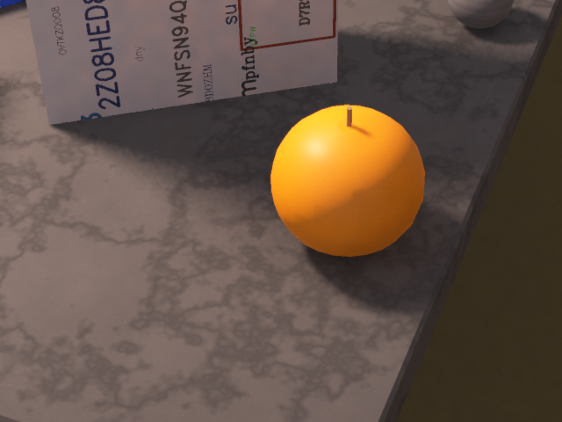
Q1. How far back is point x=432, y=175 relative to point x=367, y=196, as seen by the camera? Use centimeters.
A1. 8.9 centimeters, approximately.

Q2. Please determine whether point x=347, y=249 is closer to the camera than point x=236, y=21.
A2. yes

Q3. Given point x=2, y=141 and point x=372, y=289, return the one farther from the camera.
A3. Point x=2, y=141 is deeper.

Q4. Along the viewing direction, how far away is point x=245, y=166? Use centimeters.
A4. Estimated at 64.3 centimeters.

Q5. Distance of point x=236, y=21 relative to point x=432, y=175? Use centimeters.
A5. Roughly 13.5 centimeters in a straight line.

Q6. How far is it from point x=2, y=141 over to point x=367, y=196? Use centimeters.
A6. Roughly 22.8 centimeters in a straight line.

